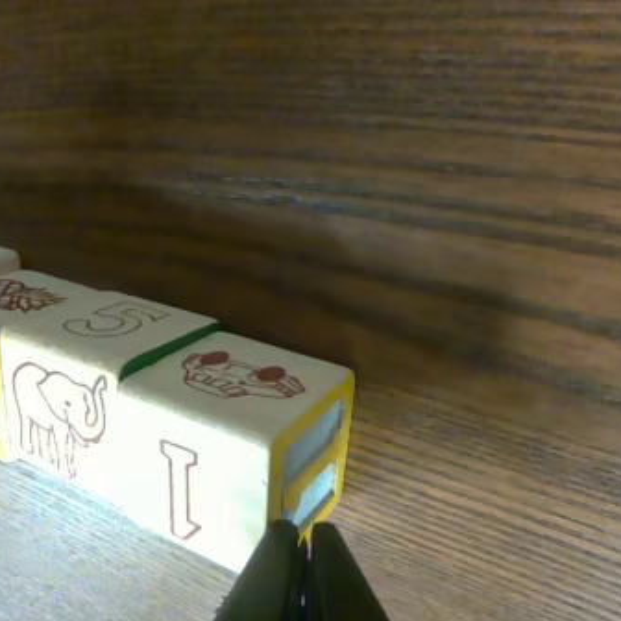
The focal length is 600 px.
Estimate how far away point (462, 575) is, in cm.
11.5
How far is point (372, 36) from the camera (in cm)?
9.4
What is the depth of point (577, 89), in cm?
8.3
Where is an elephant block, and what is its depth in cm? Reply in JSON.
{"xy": [69, 353], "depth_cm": 10.7}
